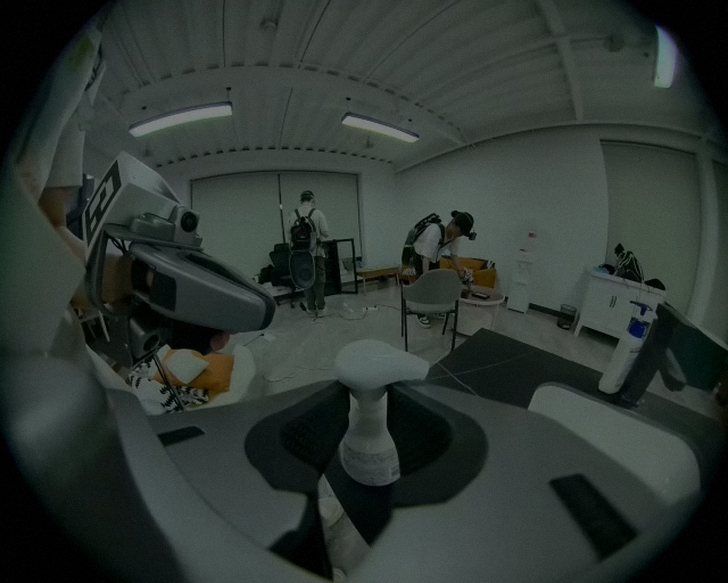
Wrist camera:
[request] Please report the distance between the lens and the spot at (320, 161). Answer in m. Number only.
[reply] 2.96
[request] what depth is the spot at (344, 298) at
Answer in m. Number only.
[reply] 3.07
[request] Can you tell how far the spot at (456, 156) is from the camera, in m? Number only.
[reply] 2.59
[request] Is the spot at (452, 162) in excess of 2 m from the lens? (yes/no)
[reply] Yes
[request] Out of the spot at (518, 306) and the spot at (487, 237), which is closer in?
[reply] spot at (518, 306)
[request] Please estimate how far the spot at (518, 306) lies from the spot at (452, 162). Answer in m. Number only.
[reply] 2.94
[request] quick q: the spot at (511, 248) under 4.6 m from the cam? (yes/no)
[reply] Yes
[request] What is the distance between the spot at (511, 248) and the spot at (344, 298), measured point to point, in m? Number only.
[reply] 3.02
